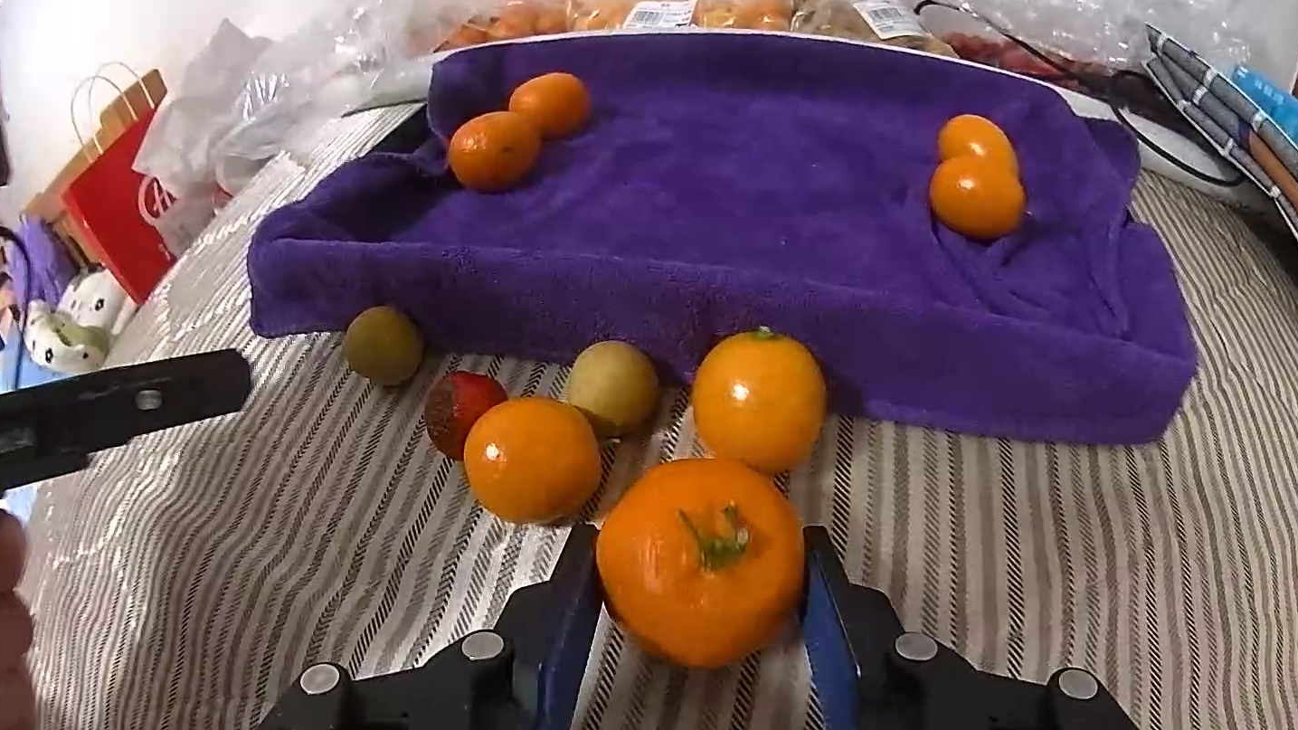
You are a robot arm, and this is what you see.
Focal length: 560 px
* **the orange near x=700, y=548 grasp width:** 1.6 inches
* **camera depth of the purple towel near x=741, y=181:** 8.6 inches
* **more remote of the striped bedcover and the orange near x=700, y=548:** the striped bedcover
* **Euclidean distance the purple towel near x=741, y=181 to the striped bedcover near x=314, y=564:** 8.3 inches
